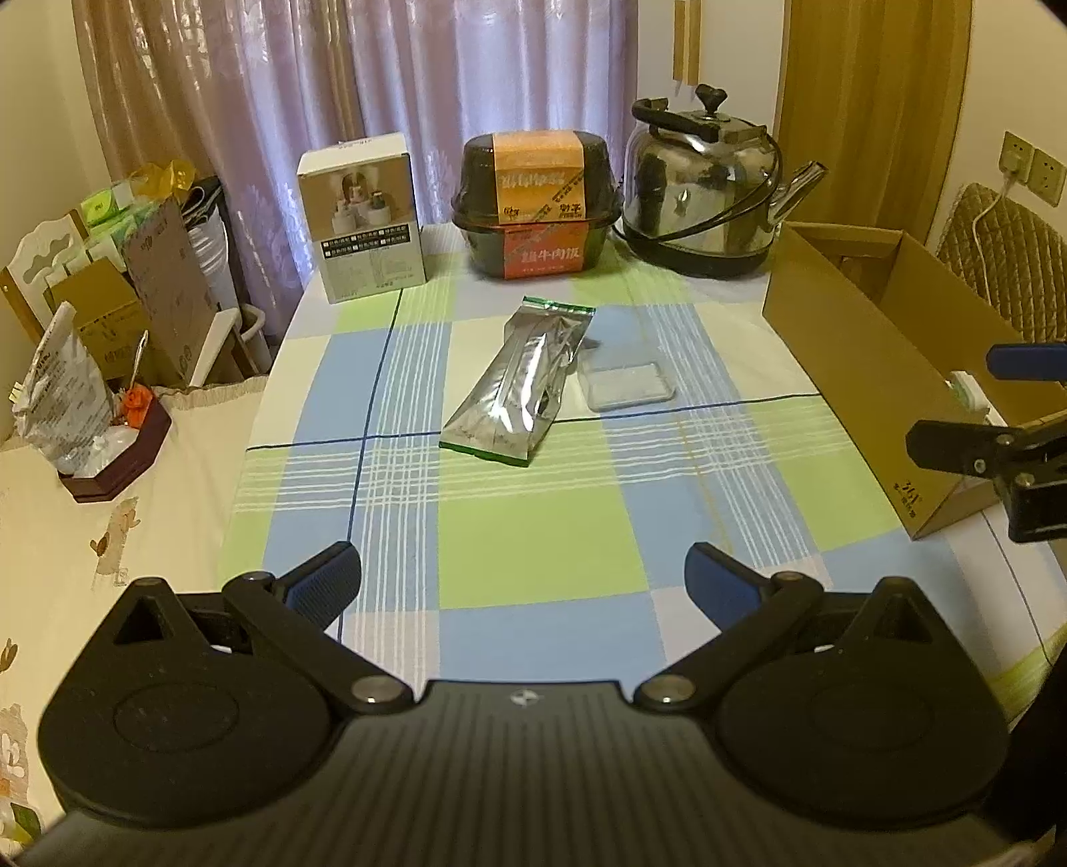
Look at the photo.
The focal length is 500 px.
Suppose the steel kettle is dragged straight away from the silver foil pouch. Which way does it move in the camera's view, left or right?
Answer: Right
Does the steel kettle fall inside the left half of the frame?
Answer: No
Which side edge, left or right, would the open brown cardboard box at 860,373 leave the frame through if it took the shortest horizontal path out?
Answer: Right
